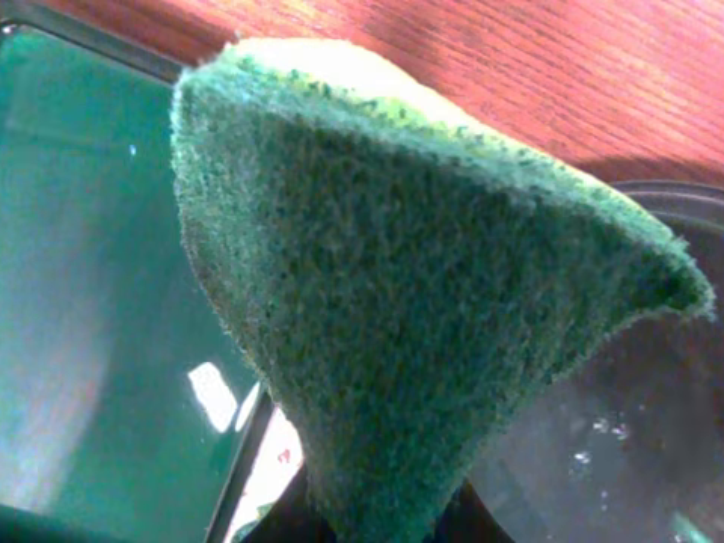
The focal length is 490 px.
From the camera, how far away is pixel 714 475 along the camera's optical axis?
292mm

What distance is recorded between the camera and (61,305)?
0.254 metres

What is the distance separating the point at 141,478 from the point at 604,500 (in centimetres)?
27.0

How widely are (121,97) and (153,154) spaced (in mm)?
30

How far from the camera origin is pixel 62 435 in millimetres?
265

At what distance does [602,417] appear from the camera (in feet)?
0.924

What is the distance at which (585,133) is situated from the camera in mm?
261

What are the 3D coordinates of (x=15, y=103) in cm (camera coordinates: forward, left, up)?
(23.7, 16.5, 8.0)

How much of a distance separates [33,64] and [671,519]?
43.5 cm

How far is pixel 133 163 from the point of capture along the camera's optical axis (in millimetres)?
246

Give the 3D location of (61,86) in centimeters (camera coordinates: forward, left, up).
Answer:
(23.8, 14.4, 8.8)

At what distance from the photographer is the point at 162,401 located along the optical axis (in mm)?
265

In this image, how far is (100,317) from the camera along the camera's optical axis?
256mm

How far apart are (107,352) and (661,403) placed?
314 millimetres

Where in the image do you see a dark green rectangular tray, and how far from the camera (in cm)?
(44, 315), 25.4 cm
